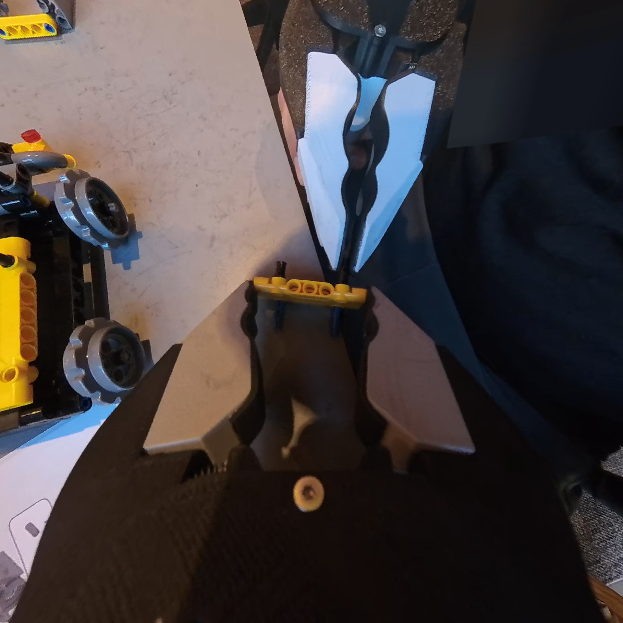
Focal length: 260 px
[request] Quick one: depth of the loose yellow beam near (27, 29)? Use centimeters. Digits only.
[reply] 18.6
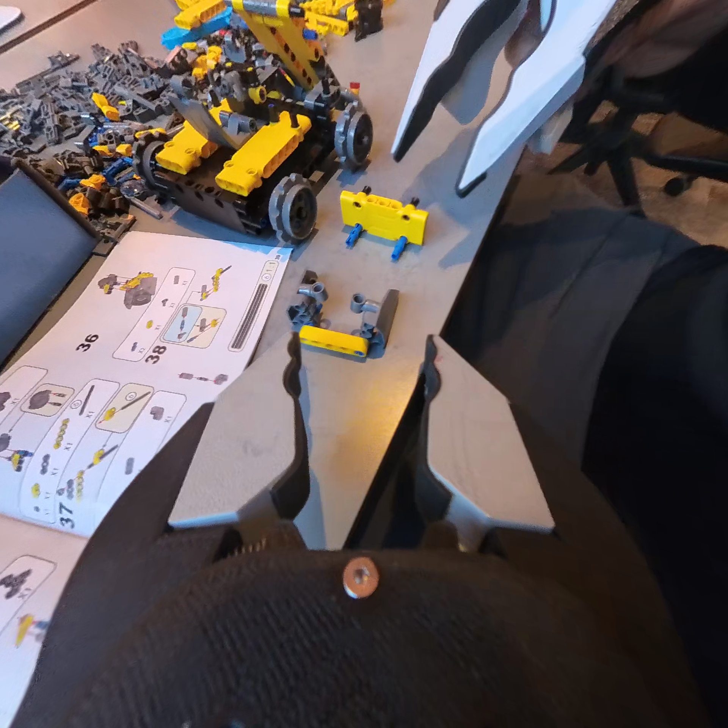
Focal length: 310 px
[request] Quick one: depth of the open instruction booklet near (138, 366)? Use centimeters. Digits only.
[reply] 16.8
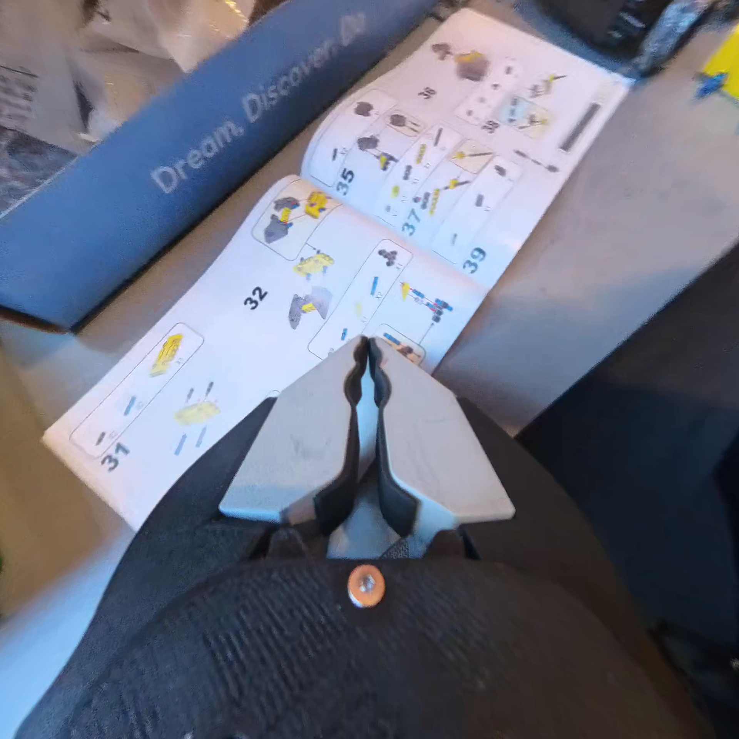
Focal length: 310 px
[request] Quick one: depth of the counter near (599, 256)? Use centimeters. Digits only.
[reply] 16.7
